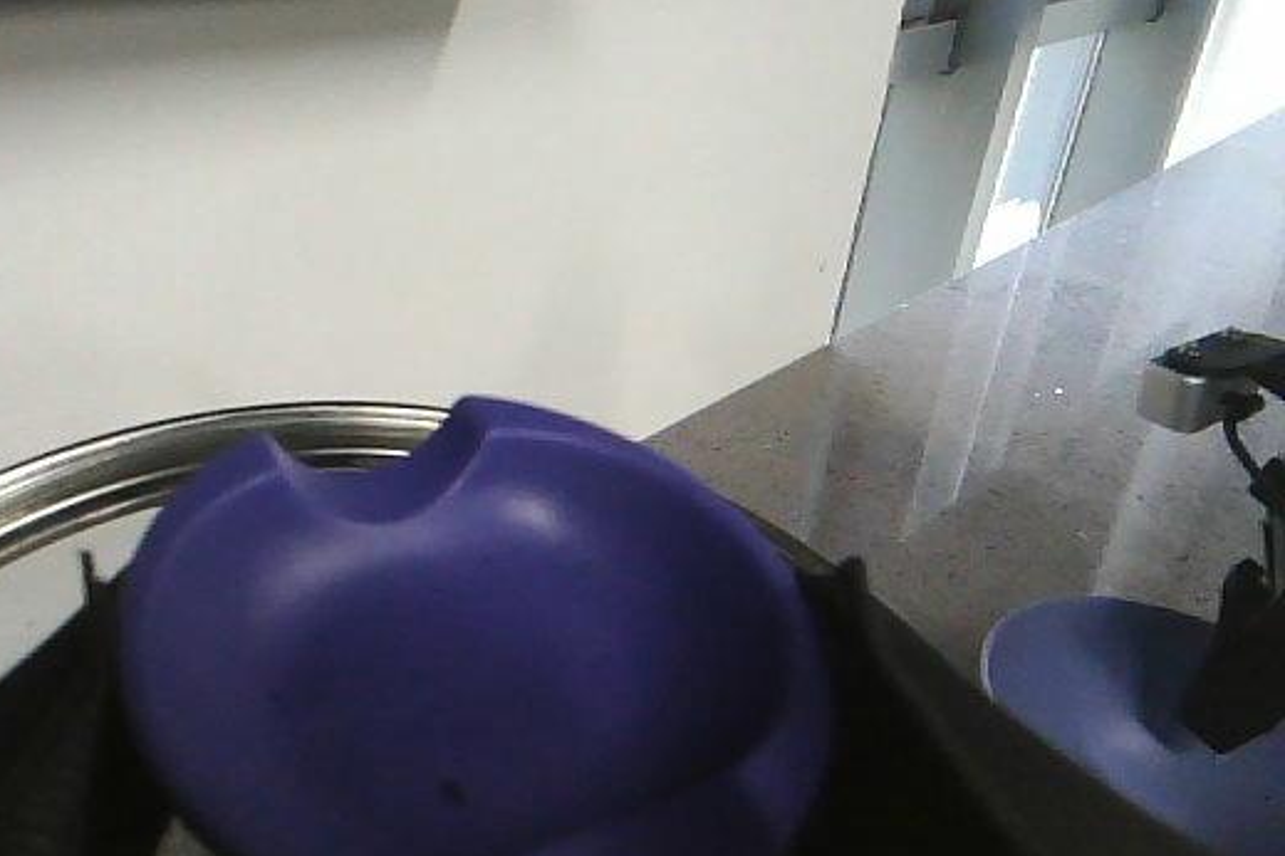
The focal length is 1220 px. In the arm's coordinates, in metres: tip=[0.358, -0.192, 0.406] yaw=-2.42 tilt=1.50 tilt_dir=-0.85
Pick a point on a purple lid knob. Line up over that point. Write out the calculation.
Purple lid knob: pixel (466, 676)
Where the gripper would land: (490, 649)
Offset right in the picture ≈ -0.002 m
Offset up in the picture ≈ -0.013 m
Picture right, in the arm's axes = (cos(yaw), sin(yaw)) = (cos(-2.42), sin(-2.42)) = (-0.751, -0.661)
Picture up, in the arm's axes = (-sin(yaw), cos(yaw)) = (0.661, -0.751)
Move = offset right × picture right + offset up × picture up = -0.002 × (-0.751, -0.661) + (-0.013) × (0.661, -0.751) = (-0.007, 0.011) m
Goal = tip + move = (0.358, -0.192) + (-0.007, 0.011) = (0.351, -0.181) m
Length of the move = √((-0.007)² + 0.011²) = 0.013 m
Lined up already (within 0.02 m)? 0.013 < 0.02, so yes
